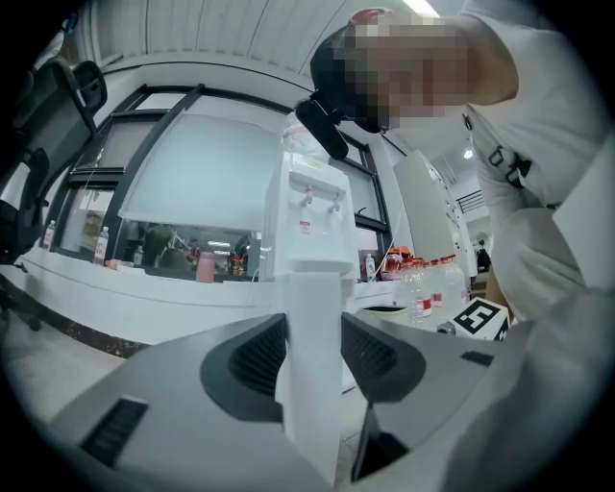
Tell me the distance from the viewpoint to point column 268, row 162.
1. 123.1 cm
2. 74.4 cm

1

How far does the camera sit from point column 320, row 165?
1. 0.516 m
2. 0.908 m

1

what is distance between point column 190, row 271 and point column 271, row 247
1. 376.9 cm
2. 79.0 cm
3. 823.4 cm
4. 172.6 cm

2

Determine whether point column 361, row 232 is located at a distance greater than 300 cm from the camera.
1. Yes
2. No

2

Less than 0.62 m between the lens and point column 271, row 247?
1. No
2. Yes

2

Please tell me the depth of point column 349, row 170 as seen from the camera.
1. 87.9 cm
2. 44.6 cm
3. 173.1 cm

3

